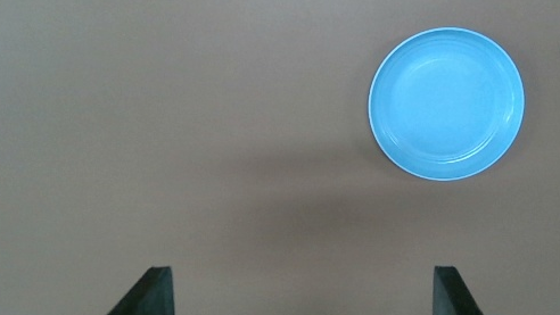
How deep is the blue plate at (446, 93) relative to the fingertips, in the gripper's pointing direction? The approach depth from the fingertips to the blue plate at (446, 93) is about 41.6 cm.
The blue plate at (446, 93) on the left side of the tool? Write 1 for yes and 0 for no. 0
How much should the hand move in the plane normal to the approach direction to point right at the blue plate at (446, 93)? The sideways and vertical offset from the gripper's axis to the blue plate at (446, 93) is 15.8 cm to the right and 4.7 cm up.
